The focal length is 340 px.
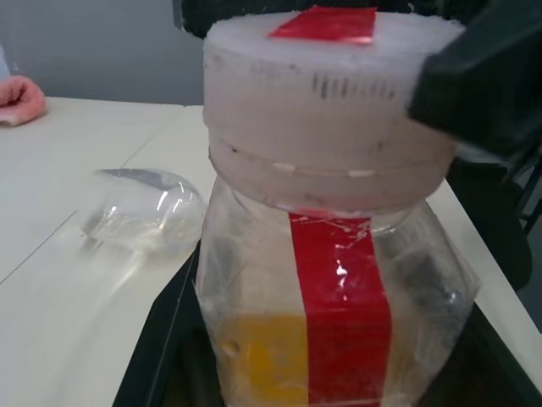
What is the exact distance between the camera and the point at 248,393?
0.197 ft

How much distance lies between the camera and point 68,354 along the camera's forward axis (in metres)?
0.215

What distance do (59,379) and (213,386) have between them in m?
0.196

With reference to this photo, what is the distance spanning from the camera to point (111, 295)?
0.255m

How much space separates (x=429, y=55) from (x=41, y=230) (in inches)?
14.47

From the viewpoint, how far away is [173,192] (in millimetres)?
289

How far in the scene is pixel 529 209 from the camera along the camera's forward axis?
87.8cm

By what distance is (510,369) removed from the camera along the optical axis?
0.056 m

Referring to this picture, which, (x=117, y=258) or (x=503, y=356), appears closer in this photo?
(x=503, y=356)

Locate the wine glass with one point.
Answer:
(145, 213)

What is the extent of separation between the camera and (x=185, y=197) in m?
0.289

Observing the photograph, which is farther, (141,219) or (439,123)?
(141,219)

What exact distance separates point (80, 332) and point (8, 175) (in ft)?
0.972

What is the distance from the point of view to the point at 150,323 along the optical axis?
62mm

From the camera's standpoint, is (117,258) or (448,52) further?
(117,258)

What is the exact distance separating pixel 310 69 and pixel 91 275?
272mm

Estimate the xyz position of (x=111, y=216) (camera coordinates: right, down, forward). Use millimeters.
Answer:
(-142, 12, 296)

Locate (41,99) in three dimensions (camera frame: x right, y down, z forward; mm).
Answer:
(-417, -189, 599)
